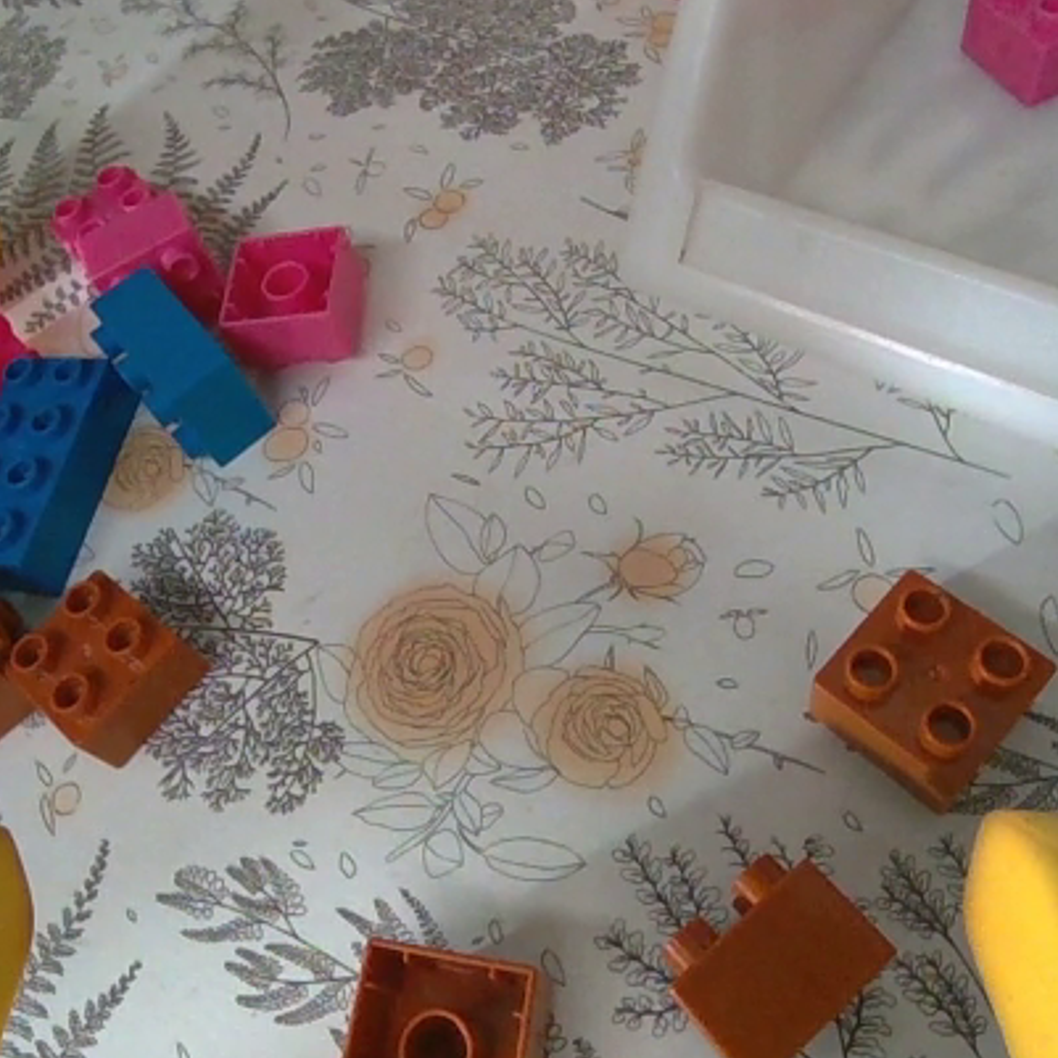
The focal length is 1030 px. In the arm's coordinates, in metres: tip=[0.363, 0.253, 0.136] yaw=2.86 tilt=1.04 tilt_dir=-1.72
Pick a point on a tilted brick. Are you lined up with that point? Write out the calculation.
Tilted brick: at (777, 966)
Where the gripper would land if lowered straight down: (632, 1020)
Gap right in the picture: about 0.027 m
Gap up in the picture: about 0.004 m
Picture right, in the arm's axes = (cos(yaw), sin(yaw)) = (cos(2.86), sin(2.86)) = (-0.961, 0.278)
Picture up, in the arm's axes = (-sin(yaw), cos(yaw)) = (-0.278, -0.961)
Move = gap right * picture right + gap up * picture up = 0.027 * (-0.961, 0.278) + 0.004 * (-0.278, -0.961) = (-0.027, 0.004) m
New position = tip + move = (0.363, 0.253) + (-0.027, 0.004) = (0.336, 0.257) m
Distance to move = sqrt((-0.027)^2 + 0.004^2) = 0.027 m
Lined up (within 0.02 m)? 0.027 >= 0.02, so no
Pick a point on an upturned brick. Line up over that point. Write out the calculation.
Upturned brick: at (434, 1038)
Where the gripper would land if lowered straight down: (632, 1020)
Gap right in the picture: about -0.033 m
Gap up in the picture: about -0.003 m
Picture right, in the arm's axes = (cos(yaw), sin(yaw)) = (cos(2.86), sin(2.86)) = (-0.961, 0.278)
Picture up, in the arm's axes = (-sin(yaw), cos(yaw)) = (-0.278, -0.961)
Move = gap right * picture right + gap up * picture up = -0.033 * (-0.961, 0.278) + (-0.003) * (-0.278, -0.961) = (0.033, -0.006) m
New position = tip + move = (0.363, 0.253) + (0.033, -0.006) = (0.396, 0.247) m
Distance to move = sqrt(0.033^2 + (-0.006)^2) = 0.034 m
Already lined up (within 0.02 m)? 0.034 >= 0.02, so no
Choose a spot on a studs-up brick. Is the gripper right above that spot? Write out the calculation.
Studs-up brick: at (932, 689)
Where the gripper would land if lowered straight down: (632, 1020)
Gap right in the picture: about 0.062 m
Gap up in the picture: about 0.050 m
Picture right, in the arm's axes = (cos(yaw), sin(yaw)) = (cos(2.86), sin(2.86)) = (-0.961, 0.278)
Picture up, in the arm's axes = (-sin(yaw), cos(yaw)) = (-0.278, -0.961)
Move = gap right * picture right + gap up * picture up = 0.062 * (-0.961, 0.278) + 0.050 * (-0.278, -0.961) = (-0.073, -0.031) m
New position = tip + move = (0.363, 0.253) + (-0.073, -0.031) = (0.290, 0.222) m
Distance to move = sqrt((-0.073)^2 + (-0.031)^2) = 0.079 m
Lined up (within 0.02 m)? 0.079 >= 0.02, so no
